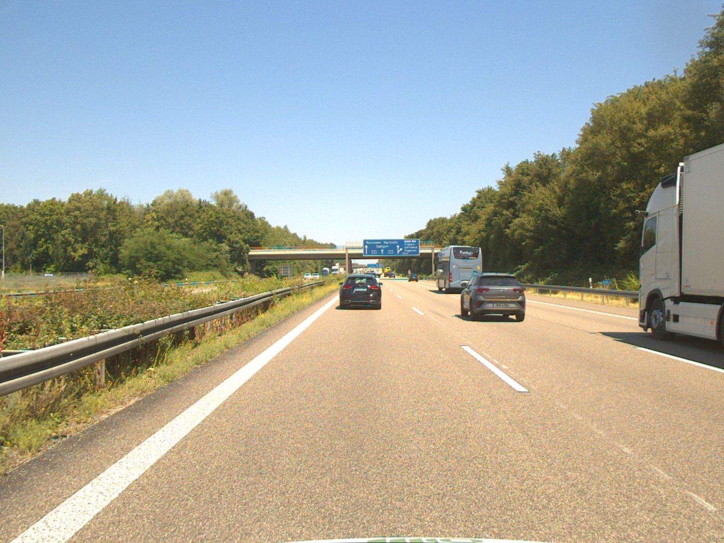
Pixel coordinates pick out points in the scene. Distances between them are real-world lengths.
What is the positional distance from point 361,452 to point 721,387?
20.3 feet

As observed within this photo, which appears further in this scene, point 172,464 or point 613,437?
point 613,437

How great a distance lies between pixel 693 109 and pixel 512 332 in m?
31.4

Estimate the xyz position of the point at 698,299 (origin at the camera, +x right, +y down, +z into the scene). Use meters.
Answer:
(7.46, 0.59, 15.95)

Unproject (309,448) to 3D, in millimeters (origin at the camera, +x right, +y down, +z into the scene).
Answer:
(-453, 1469, 6395)

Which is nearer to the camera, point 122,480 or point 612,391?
point 122,480

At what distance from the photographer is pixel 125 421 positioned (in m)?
7.65

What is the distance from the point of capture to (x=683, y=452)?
20.7 feet

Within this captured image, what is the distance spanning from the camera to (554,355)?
13.9 meters

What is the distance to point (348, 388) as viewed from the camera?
9.79 m

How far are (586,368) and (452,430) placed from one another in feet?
18.6

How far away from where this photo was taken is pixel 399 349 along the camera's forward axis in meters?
14.8

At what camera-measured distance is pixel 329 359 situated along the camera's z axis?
42.3ft

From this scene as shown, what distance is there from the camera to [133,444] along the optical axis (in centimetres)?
655

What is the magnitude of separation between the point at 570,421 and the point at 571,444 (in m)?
1.15

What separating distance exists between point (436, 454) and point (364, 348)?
8744mm

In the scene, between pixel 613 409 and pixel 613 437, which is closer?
pixel 613 437

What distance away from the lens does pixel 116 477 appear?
5.52 meters

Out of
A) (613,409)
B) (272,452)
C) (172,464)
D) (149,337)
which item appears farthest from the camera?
(149,337)

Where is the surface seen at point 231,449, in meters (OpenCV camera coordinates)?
(-1.13, 1.47, 6.39)

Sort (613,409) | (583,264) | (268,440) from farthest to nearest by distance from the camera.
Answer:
(583,264), (613,409), (268,440)

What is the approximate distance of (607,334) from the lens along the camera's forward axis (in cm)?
1888

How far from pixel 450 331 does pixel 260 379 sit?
965cm
